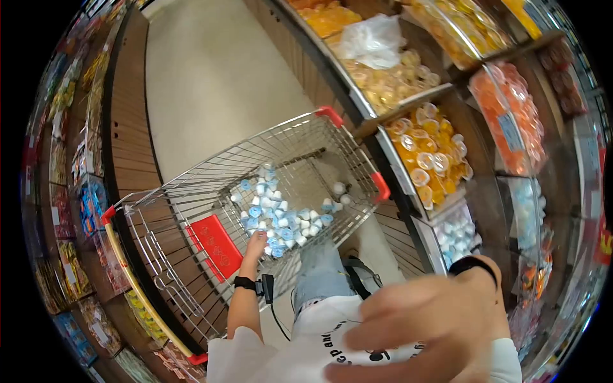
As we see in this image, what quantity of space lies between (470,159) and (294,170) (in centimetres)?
69.2

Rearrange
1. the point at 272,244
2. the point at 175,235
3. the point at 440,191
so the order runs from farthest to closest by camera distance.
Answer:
1. the point at 175,235
2. the point at 272,244
3. the point at 440,191

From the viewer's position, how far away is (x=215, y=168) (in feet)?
1.819

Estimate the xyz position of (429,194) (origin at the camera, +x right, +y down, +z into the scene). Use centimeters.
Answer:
(30.1, 2.2, 48.4)

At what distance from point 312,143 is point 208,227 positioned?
53.5 cm

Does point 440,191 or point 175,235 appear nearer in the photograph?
point 440,191

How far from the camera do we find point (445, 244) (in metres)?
0.546

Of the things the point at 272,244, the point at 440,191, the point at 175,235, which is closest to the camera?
the point at 440,191

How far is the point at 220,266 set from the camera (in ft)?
1.786

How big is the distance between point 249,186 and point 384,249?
3.111 ft

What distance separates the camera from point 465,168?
51.4 centimetres

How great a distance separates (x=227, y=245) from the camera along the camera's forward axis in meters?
0.635

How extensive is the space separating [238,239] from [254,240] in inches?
11.06

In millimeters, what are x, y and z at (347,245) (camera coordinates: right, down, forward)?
(168, 363, 1150)

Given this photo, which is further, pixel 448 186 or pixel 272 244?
pixel 272 244

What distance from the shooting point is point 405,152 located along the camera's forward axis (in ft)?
1.686

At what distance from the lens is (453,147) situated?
0.506 m

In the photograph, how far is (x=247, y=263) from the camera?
1.441 ft

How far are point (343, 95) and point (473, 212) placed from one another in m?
0.680

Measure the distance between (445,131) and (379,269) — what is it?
1.059m

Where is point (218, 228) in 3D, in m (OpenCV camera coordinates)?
(-0.373, 0.154, 0.638)

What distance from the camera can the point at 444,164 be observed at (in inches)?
18.78
